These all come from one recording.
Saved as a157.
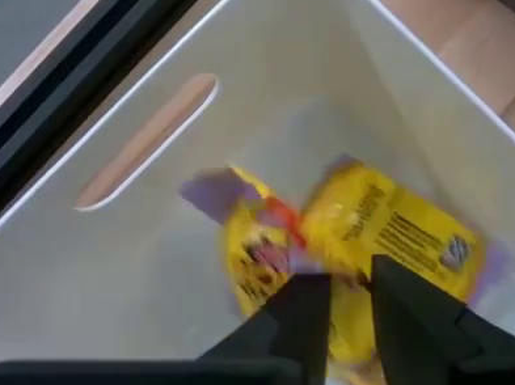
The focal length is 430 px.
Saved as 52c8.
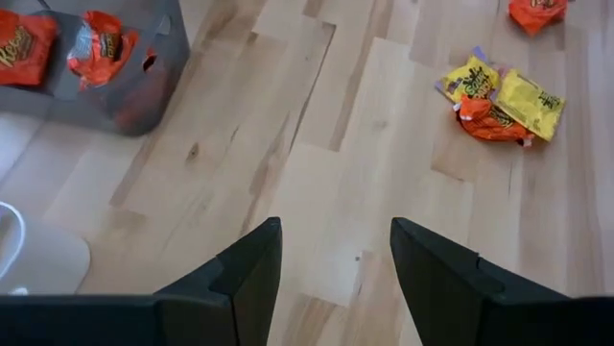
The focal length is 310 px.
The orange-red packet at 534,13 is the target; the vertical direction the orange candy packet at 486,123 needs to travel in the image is up.
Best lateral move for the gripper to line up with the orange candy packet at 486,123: right.
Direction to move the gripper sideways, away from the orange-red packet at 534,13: left.
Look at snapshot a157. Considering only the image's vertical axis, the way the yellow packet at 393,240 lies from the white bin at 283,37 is down.
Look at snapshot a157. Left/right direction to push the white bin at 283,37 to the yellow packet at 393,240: right.
